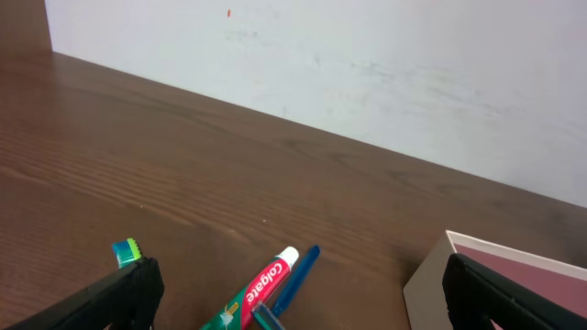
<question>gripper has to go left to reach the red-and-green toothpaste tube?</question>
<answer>Yep</answer>
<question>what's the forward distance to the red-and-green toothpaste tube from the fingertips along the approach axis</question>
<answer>0.13 m</answer>
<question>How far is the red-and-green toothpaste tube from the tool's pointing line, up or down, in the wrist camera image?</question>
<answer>0.14 m down</answer>
